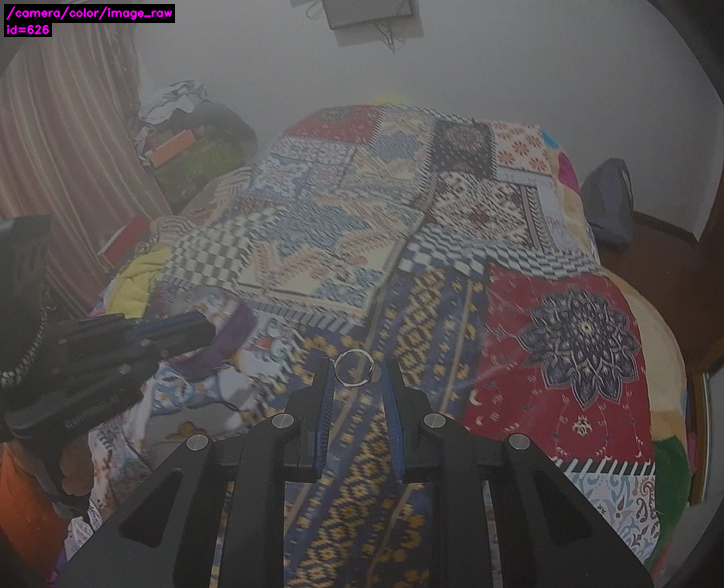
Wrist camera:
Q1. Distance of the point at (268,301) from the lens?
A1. Approx. 0.274 metres.

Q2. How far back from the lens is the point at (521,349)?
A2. Approx. 0.182 metres.

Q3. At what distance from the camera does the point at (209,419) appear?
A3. Approx. 0.208 metres.

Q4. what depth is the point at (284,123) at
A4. Approx. 1.377 metres.

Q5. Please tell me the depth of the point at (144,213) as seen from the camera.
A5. Approx. 1.412 metres.

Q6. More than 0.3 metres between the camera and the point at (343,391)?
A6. Nope.

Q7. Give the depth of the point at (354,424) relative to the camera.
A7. Approx. 0.194 metres.

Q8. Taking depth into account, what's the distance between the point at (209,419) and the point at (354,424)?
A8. Approx. 0.129 metres.

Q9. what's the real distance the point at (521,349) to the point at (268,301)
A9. Approx. 0.235 metres.

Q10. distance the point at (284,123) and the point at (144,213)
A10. Approx. 1.091 metres.

